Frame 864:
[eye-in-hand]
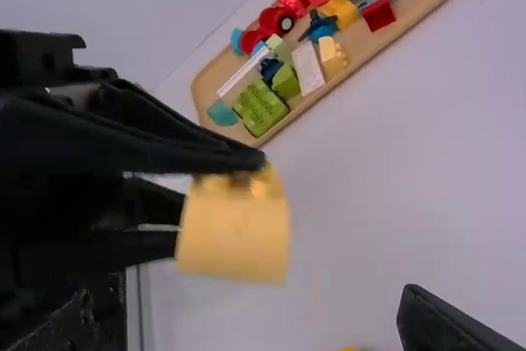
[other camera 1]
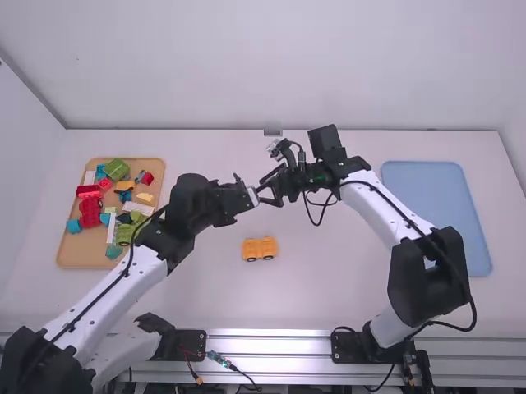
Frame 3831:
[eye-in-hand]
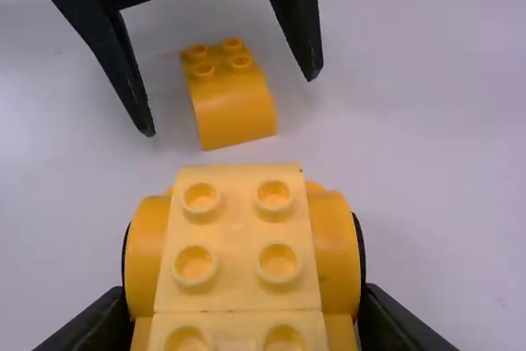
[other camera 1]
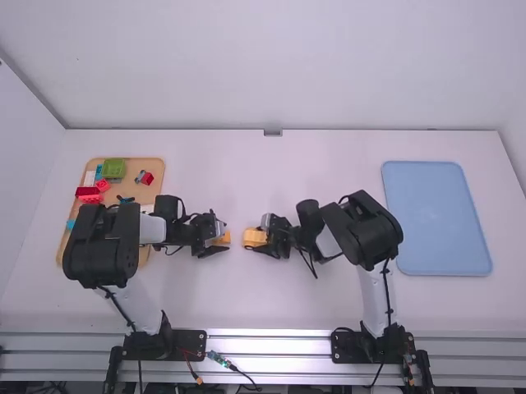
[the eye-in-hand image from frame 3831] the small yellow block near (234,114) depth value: 5.9 inches
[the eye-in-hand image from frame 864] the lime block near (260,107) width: 2.3 inches
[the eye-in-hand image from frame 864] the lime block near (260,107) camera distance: 19.5 inches
